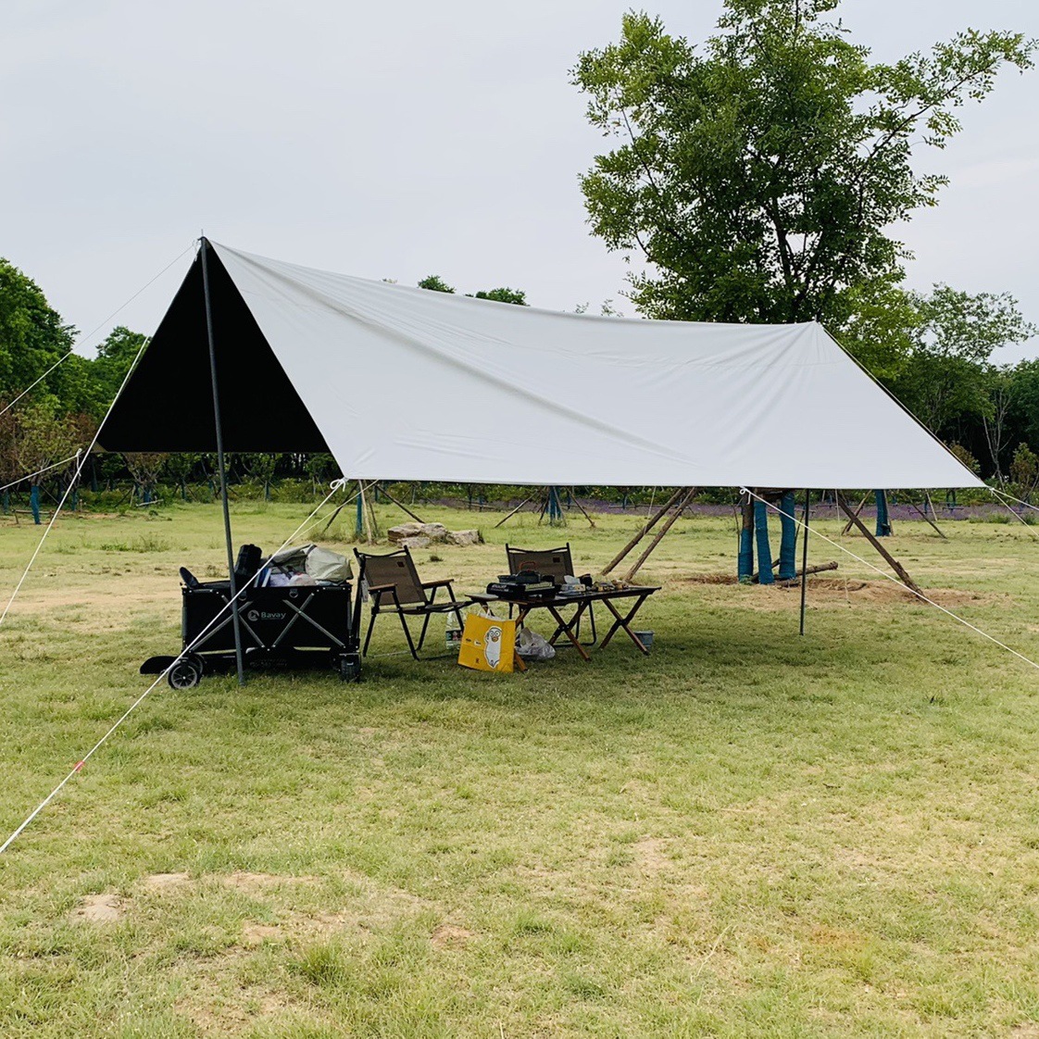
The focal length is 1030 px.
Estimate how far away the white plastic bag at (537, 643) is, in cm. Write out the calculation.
Endpoints: (516, 650), (555, 650)
Real size ≈ 26.6 cm
Size in pixels = 555 - 516 = 39 px
Depth = focal length × real size / size in pixels = 1030 × 26.6 / 39 = 702.5 cm
